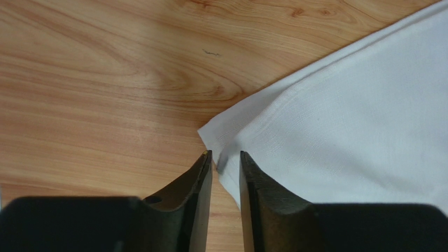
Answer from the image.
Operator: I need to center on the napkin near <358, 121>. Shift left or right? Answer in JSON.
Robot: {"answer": "right"}
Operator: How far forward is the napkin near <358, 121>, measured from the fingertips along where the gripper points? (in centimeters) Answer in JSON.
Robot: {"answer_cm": 5.6}
